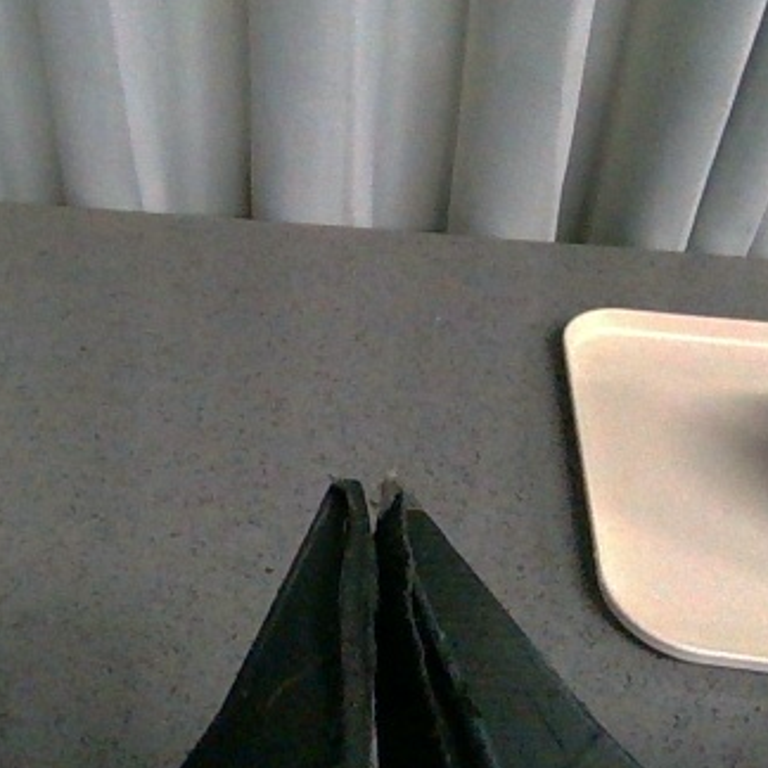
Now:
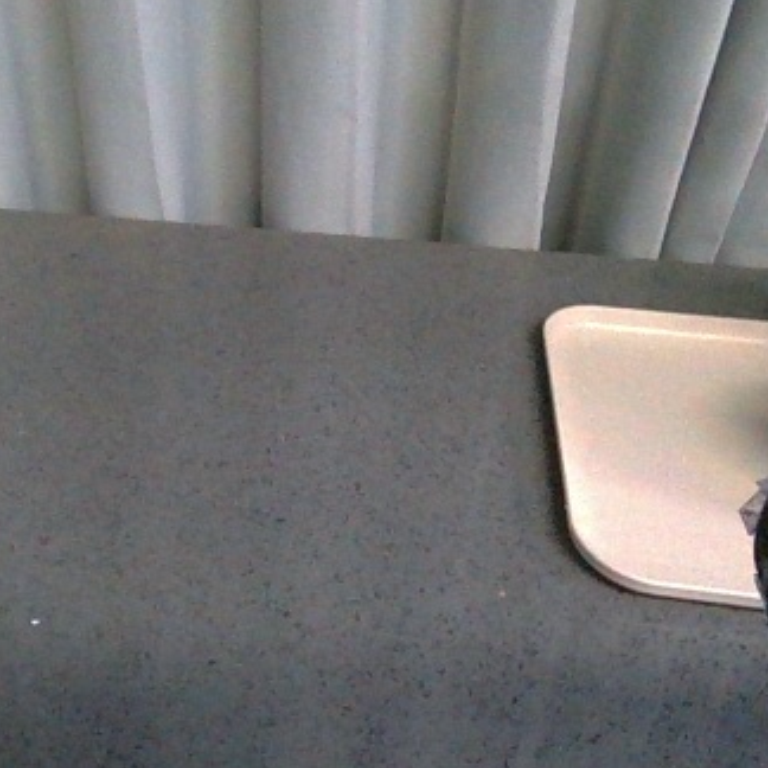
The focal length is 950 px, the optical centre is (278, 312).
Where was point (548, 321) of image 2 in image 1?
[569, 327]
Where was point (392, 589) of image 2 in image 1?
hidden
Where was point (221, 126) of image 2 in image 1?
[205, 109]
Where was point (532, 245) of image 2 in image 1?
[547, 234]
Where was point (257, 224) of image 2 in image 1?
[245, 213]
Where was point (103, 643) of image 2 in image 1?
[62, 730]
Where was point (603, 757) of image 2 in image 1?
out of view
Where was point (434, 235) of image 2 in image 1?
[440, 222]
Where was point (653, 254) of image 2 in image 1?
[680, 245]
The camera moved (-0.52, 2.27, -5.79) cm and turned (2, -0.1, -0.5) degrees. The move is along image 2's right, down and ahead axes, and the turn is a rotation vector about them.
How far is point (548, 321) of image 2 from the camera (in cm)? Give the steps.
In image 1: (569, 327)
Lens distortion: small
With the camera's turn undone = (569, 327) rotated by (-2, 0.1, 0.5) degrees = (571, 363)
Shift in y = 363 - 321 = 42 px
Pixels from centre = 363 - 312 = 51 px
Depth = (focal length × move down - pixels from centre × move ahead) / shift = (950 × 2.27 - 51 × (-5.79)) / 42 = (2156.5 - (-295.29)) / 42 = 2451.79 / 42 = 58.4 cm
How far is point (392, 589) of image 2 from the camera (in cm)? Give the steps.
In image 1: hidden, so can't triangulate
Estimated depth ≈ 40.5 cm
